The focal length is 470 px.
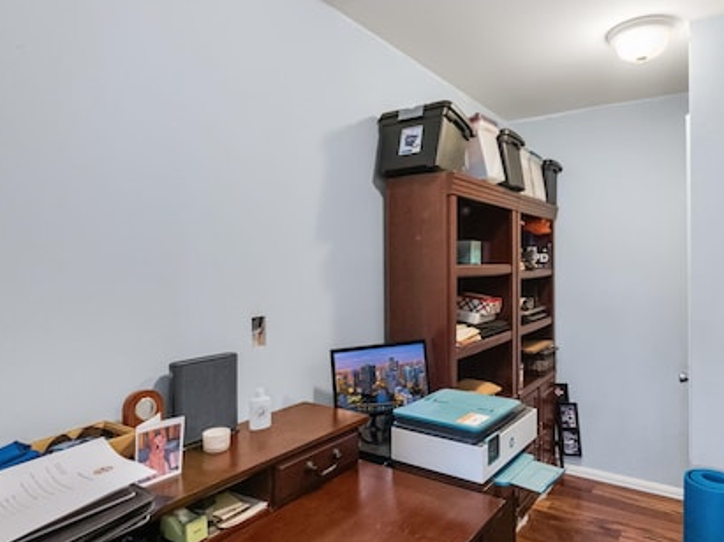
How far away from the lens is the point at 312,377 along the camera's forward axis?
6.29 ft

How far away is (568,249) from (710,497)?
186 cm

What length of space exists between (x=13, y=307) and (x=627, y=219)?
316cm

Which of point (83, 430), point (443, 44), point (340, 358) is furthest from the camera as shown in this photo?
point (443, 44)

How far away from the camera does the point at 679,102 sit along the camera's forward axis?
275 cm

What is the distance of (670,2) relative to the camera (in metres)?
1.81

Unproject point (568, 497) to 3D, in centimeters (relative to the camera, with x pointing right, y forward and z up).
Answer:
(134, 289, -146)

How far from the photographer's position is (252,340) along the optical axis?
169 centimetres

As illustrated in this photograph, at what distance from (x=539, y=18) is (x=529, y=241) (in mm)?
1621

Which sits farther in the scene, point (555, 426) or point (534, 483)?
point (555, 426)

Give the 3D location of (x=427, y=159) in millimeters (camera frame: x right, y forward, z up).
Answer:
(295, 2009, 487)

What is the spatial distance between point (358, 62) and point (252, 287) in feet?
3.76

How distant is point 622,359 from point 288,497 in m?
2.53

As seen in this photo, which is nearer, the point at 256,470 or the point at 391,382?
the point at 256,470

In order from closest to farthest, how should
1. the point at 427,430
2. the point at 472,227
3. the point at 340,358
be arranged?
1. the point at 427,430
2. the point at 340,358
3. the point at 472,227

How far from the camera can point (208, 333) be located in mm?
1562

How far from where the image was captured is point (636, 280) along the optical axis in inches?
114

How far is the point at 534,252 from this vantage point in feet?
10.1

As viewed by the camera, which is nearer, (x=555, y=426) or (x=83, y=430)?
(x=83, y=430)

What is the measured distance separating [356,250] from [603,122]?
6.99 ft

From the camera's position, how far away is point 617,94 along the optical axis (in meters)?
2.82

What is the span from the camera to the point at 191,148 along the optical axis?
1.51 metres

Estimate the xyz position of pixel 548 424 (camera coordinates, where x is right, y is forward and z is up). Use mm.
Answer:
(1307, 3114, -1069)
